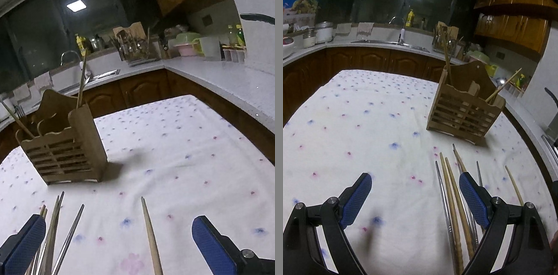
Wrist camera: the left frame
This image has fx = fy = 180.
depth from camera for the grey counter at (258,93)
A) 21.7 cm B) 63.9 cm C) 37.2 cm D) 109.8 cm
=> C)
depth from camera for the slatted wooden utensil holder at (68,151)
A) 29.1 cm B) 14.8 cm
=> A)
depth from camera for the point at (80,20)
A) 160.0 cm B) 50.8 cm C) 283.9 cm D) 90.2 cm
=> A)
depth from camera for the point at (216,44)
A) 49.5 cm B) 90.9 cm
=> B)
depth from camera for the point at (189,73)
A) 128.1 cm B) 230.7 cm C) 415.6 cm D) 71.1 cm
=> D)
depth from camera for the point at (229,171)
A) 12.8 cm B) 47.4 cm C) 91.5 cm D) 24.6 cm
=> D)
